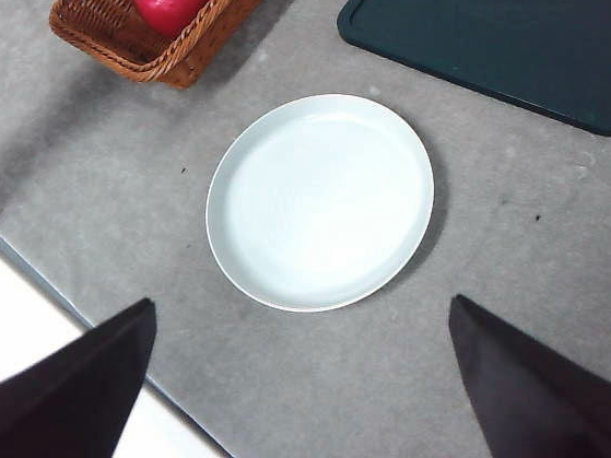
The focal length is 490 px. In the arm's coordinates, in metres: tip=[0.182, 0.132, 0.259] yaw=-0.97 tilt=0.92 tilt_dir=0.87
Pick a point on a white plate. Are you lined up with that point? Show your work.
White plate: at (320, 201)
Where the gripper would land if lowered straight down: (424, 409)
Error right in the image ≈ -0.063 m
Error up in the image ≈ 0.154 m
Image right, in the arm's axes = (cos(yaw), sin(yaw)) = (cos(-0.97), sin(-0.97)) = (0.565, -0.825)
Image up, in the arm's axes = (-sin(yaw), cos(yaw)) = (0.825, 0.565)
Move = error right * image right + error up * image up = -0.063 * (0.565, -0.825) + 0.154 * (0.825, 0.565) = (0.091, 0.139) m
Goal = tip + move = (0.182, 0.132) + (0.091, 0.139) = (0.273, 0.271) m
Length of the move = sqrt(0.091^2 + 0.139^2) = 0.166 m
Lined up (within 0.02 m)? 0.166 >= 0.02, so no
